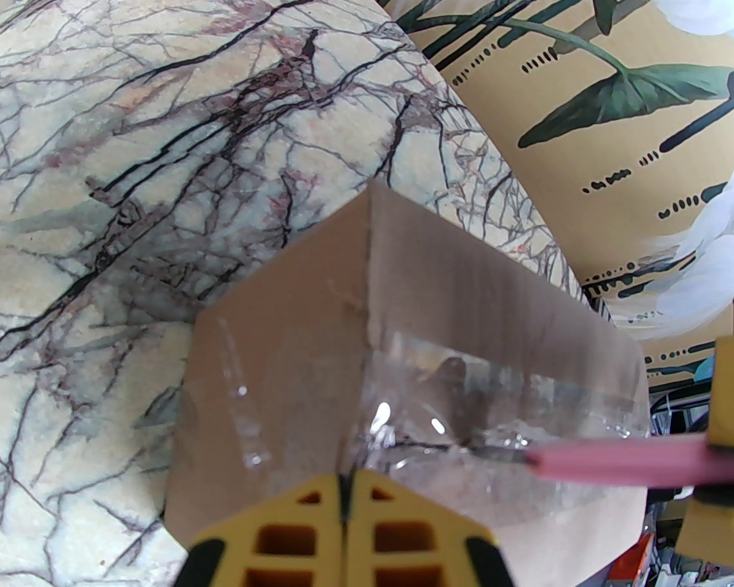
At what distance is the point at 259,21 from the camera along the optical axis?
319mm

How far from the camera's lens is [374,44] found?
41.5 centimetres

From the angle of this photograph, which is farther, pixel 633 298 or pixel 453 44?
pixel 633 298

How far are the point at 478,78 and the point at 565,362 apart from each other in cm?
48.7

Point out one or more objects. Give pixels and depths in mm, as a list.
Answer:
- pink strip (613, 463): 86 mm

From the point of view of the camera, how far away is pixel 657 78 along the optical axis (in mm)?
381

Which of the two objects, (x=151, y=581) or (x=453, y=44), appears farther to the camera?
(x=453, y=44)

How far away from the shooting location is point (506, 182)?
50.6 centimetres

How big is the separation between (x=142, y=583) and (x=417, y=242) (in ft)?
0.751

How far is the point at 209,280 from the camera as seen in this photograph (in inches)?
9.64

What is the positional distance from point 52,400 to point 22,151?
14.7 centimetres

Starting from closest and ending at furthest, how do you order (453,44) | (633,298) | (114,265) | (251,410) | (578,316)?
(251,410)
(578,316)
(114,265)
(453,44)
(633,298)

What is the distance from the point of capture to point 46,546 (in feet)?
0.464

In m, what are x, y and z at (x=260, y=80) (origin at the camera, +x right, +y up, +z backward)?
(-0.083, 0.169, -0.304)

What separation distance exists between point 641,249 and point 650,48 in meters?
0.301

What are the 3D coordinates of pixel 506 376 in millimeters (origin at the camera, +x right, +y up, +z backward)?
(43, -26, -126)

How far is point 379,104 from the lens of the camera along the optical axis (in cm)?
38.9

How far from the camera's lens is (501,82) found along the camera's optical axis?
50.3 cm
